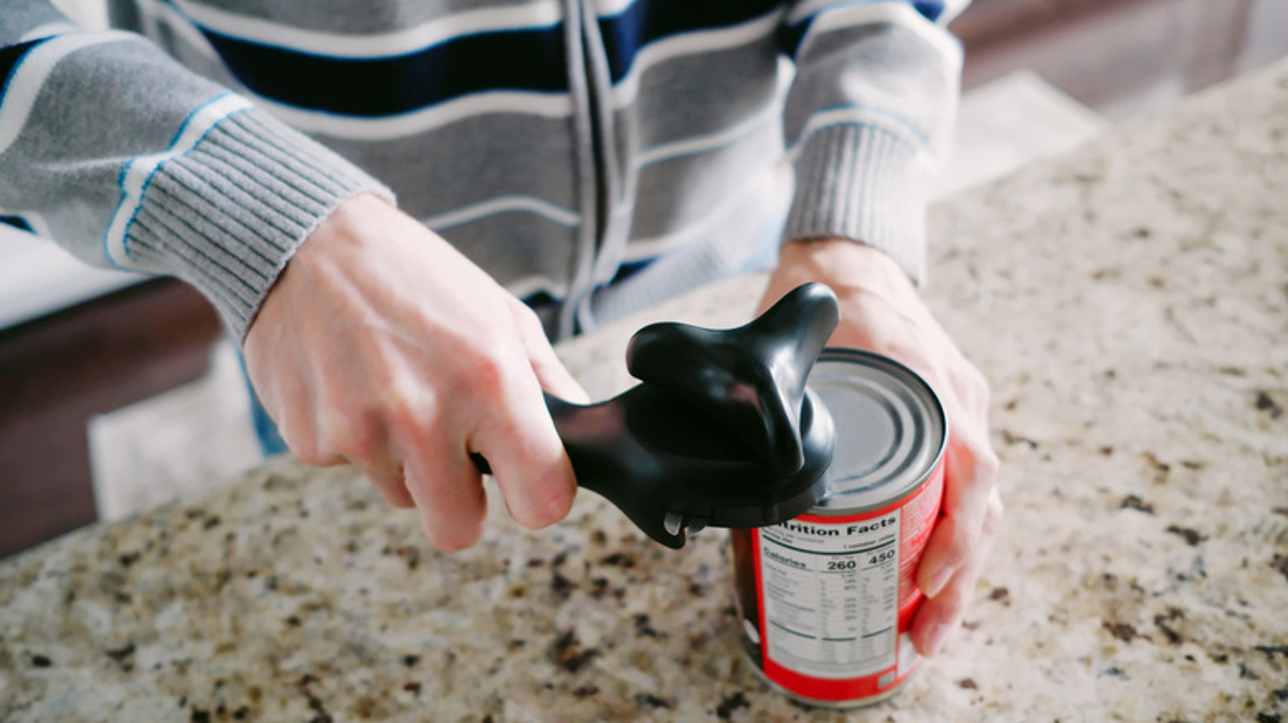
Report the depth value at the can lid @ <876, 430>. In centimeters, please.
In camera coordinates, the can lid @ <876, 430> has a depth of 49 cm.
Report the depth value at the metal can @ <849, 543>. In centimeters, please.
In camera coordinates, the metal can @ <849, 543> has a depth of 47 cm.
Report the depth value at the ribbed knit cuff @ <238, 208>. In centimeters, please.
In camera coordinates, the ribbed knit cuff @ <238, 208> has a depth of 54 cm.
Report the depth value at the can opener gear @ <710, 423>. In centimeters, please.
In camera coordinates, the can opener gear @ <710, 423> has a depth of 46 cm.
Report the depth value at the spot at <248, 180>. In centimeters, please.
In camera coordinates, the spot at <248, 180> has a depth of 55 cm.
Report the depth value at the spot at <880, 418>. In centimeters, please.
In camera coordinates, the spot at <880, 418> has a depth of 49 cm.
